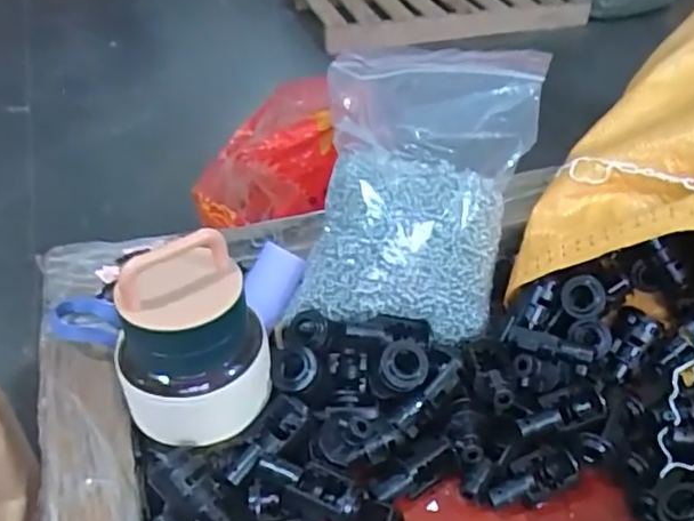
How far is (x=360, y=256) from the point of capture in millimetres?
393

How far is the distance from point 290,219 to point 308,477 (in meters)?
0.22

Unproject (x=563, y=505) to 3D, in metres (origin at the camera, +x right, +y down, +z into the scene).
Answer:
(0.122, 0.138, 0.349)

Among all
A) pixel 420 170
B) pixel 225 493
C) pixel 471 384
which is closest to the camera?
pixel 225 493

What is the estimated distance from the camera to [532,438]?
1.150ft

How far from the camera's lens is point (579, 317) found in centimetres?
39.2

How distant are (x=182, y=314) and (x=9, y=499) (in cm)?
66.4

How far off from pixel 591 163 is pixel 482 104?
86mm

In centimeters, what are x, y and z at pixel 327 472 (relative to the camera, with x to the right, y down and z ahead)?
(-0.9, 11.0, 33.3)

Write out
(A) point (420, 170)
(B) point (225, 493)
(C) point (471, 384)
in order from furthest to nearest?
(A) point (420, 170) → (C) point (471, 384) → (B) point (225, 493)

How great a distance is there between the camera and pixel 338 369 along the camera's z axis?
0.40 meters

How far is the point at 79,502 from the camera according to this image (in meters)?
0.34

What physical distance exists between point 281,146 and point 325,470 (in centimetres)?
51.2

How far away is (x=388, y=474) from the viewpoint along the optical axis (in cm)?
34.7

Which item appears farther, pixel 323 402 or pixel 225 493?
pixel 323 402

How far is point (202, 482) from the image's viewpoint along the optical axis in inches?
12.97

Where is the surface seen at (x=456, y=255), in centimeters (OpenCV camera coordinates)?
(6.9, -0.3, 39.7)

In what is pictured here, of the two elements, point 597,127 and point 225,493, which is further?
point 597,127

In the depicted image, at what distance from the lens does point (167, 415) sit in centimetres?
34.1

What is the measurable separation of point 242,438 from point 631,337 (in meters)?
0.25

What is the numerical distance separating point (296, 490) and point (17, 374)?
1308mm

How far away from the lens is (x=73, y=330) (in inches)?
16.17

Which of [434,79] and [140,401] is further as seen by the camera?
[434,79]
